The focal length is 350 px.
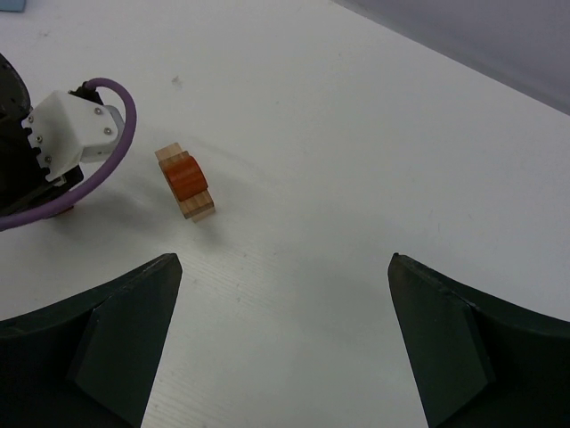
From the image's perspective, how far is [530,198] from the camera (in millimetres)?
480

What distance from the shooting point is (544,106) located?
534mm

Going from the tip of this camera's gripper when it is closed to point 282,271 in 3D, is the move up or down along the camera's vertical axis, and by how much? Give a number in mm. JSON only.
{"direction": "down", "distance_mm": 48}

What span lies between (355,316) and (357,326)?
0.01 m

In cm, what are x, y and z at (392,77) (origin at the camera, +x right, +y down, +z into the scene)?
(16.4, -20.1, 52.0)

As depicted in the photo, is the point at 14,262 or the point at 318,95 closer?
the point at 14,262

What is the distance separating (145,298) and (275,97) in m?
0.42

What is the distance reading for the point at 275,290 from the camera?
40.4 cm

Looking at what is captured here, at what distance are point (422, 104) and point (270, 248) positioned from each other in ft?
1.02

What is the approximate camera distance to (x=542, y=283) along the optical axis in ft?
1.45

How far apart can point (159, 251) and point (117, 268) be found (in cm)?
4.9

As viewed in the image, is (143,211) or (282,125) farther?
(282,125)

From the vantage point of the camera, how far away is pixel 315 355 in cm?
38.6

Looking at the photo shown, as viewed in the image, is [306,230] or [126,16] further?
[126,16]

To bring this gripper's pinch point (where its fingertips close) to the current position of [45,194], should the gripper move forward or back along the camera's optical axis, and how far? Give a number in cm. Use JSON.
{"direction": "forward", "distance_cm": 15.2}

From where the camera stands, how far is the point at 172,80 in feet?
1.56

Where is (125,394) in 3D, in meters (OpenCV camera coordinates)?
(-0.045, 0.053, 0.100)

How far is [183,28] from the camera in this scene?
0.51 meters

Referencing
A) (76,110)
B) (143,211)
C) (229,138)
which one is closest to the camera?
(76,110)

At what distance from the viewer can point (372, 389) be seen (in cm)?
38.1

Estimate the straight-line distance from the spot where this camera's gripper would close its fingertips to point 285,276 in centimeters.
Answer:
26.6

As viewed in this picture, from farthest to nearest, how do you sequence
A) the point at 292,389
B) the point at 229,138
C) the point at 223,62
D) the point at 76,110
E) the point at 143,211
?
1. the point at 223,62
2. the point at 229,138
3. the point at 143,211
4. the point at 292,389
5. the point at 76,110

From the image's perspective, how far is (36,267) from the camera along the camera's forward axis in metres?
0.38

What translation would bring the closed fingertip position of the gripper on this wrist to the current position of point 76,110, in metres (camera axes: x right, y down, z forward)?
(-0.164, -0.102, 0.128)

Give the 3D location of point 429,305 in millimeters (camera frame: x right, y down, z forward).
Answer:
(45, 28, 105)

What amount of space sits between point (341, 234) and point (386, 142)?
15.1 cm

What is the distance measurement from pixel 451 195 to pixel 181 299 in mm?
368
